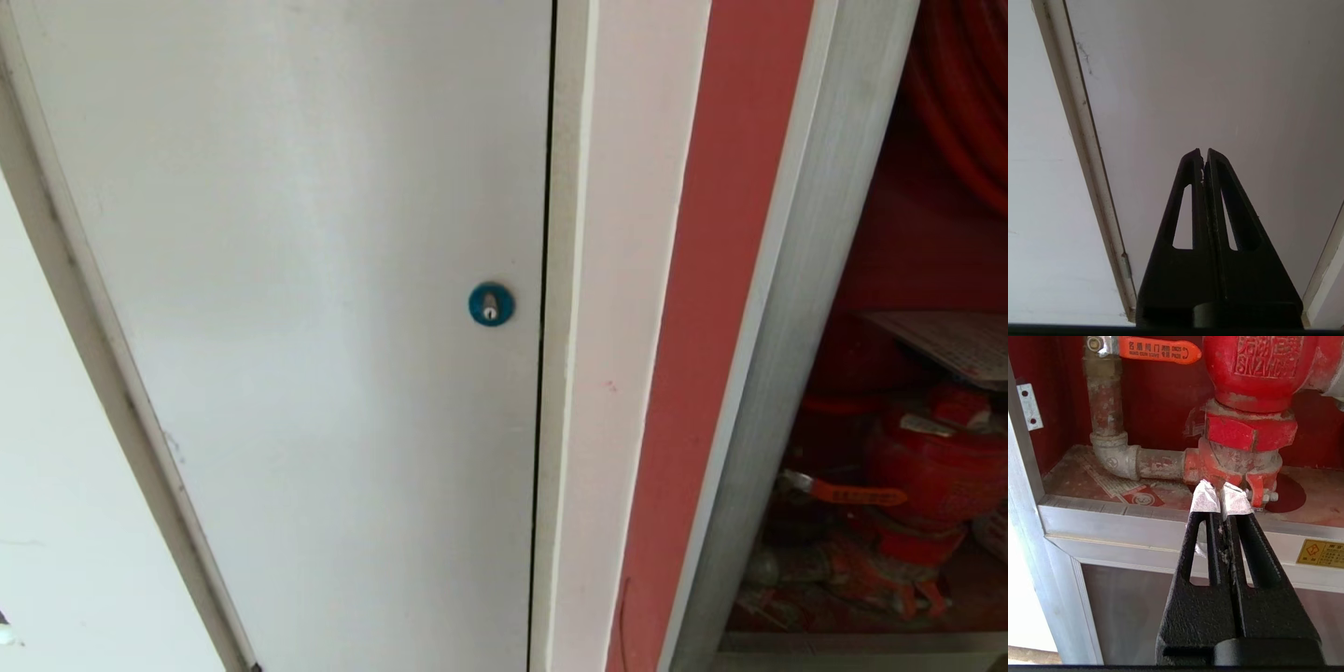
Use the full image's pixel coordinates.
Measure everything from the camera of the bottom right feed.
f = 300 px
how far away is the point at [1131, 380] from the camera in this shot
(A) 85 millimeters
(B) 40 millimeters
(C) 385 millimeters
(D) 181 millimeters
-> C
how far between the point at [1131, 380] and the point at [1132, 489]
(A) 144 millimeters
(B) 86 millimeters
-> A
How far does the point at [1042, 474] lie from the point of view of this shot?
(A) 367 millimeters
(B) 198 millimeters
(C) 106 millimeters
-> A
